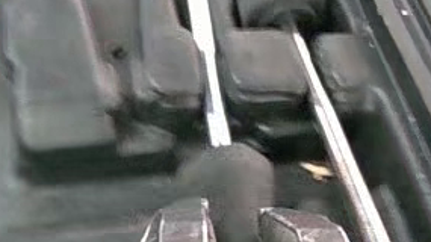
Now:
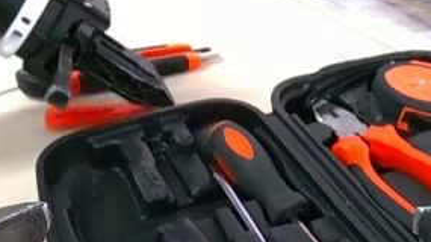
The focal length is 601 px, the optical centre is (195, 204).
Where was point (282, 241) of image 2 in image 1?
[241, 62]
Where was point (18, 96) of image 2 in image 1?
out of view
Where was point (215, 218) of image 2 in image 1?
out of view
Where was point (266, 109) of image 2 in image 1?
out of view
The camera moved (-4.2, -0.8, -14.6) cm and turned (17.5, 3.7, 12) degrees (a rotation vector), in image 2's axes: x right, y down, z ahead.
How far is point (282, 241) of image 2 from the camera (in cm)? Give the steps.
Match in image 1: (241, 62)
Lens distortion: small
Corrected for the turn = (241, 62) rotated by (-17.5, -3.7, -12) degrees = (191, 245)
Shift in x = 191 - 282 = -91 px
Pixels from centre = 191 - 195 = -4 px
Depth = (focal length * move right - pixels from centre * move ahead) / shift = (601 * (-4.2) - (-4) * (-14.6)) / (-91) = (-2524.2 - 58.4) / (-91) = -2582.6 / (-91) = 28.4 cm
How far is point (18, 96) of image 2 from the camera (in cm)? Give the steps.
Match in image 1: out of view, so can't triangulate
Depth by eye: about 43.7 cm
